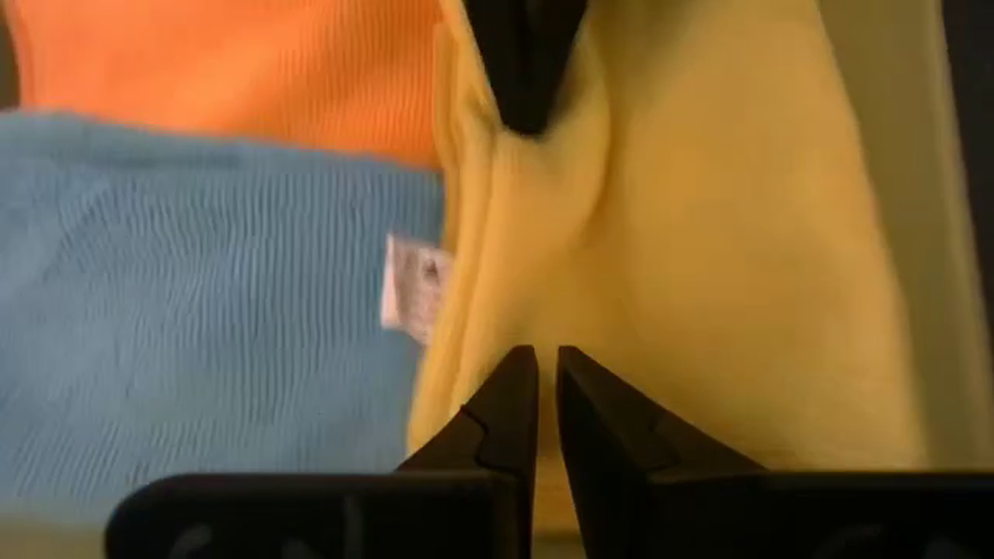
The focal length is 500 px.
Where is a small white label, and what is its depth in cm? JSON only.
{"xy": [420, 263], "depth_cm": 12.2}
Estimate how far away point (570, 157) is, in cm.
11.8
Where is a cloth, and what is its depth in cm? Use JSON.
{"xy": [202, 357], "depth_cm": 12.9}
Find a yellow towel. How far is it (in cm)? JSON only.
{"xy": [663, 239], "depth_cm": 11.8}
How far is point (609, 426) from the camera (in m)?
0.070
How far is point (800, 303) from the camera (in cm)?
10.8
